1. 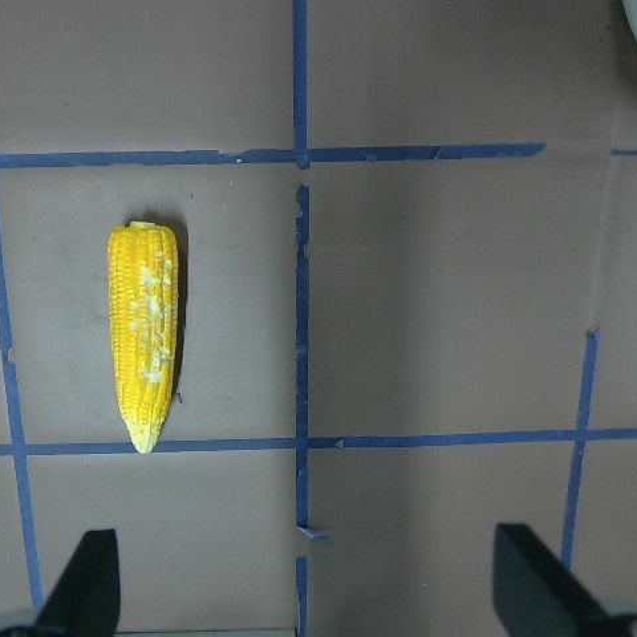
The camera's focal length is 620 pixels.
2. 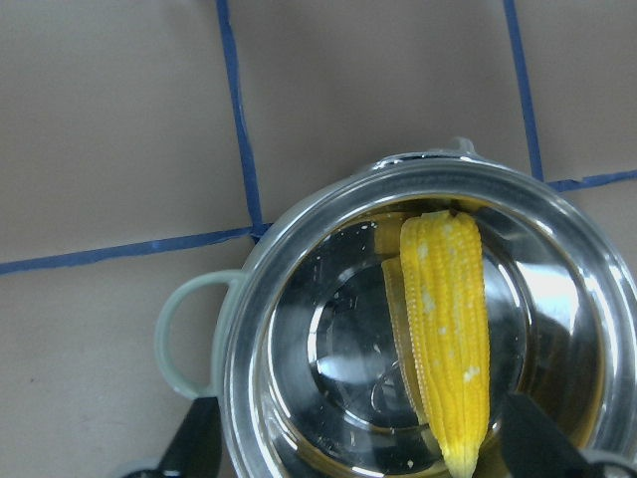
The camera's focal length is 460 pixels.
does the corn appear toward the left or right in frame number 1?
Left.
